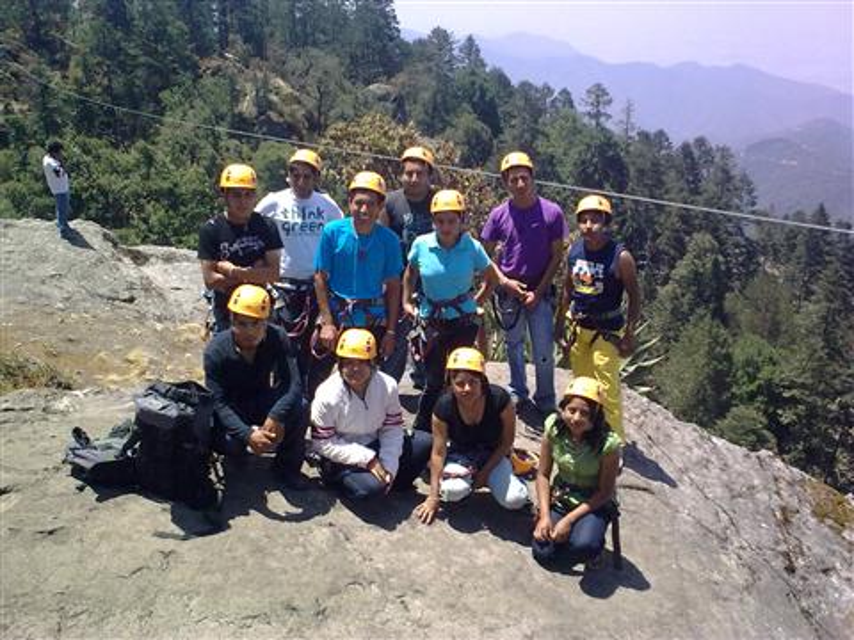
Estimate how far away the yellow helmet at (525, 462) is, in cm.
576.6
